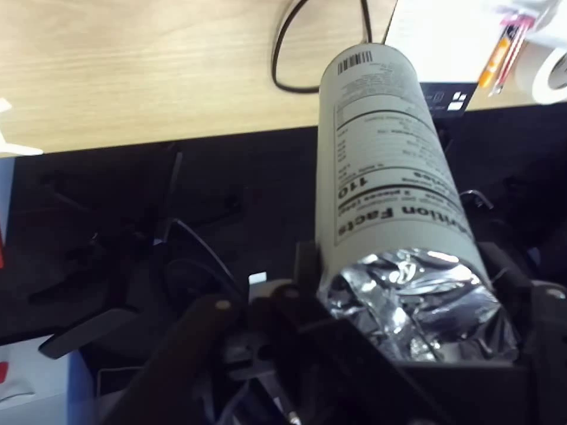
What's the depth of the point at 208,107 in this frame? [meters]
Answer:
0.592
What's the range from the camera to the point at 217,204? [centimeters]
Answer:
175.1
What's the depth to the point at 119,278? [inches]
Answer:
49.4
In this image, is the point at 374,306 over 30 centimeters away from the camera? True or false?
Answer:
False.
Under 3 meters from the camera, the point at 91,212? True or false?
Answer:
True.
